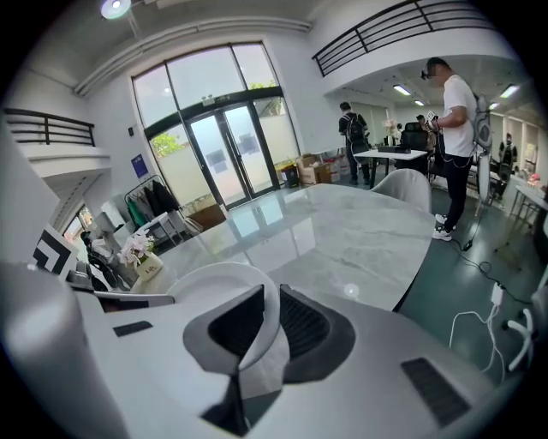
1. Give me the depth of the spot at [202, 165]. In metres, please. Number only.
2.62
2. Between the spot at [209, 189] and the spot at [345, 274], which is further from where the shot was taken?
spot at [209, 189]
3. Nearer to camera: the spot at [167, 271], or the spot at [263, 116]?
spot at [167, 271]
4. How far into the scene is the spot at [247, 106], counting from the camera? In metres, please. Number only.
2.46
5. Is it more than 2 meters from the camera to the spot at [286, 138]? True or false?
True
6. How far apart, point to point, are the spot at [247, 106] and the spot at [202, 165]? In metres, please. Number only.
1.78
